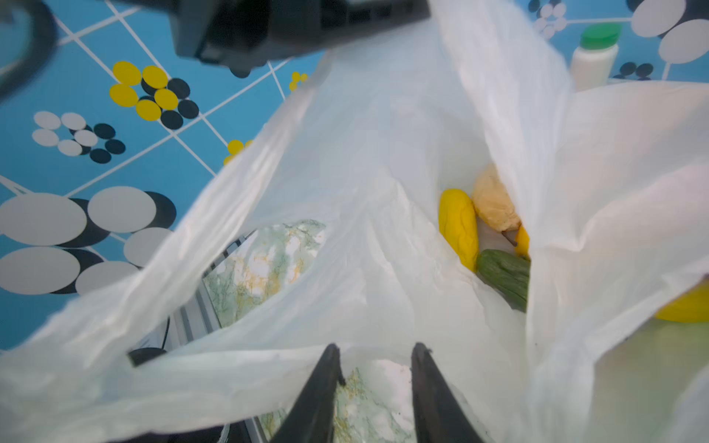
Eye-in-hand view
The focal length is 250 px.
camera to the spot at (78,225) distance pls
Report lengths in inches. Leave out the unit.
14.4
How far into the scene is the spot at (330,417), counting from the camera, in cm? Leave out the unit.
8.0
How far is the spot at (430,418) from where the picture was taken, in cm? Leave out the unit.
6.8
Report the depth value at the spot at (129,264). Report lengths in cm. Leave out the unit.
42.4
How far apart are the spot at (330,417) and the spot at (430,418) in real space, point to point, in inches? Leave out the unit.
1.3
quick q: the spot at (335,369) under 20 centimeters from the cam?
Yes
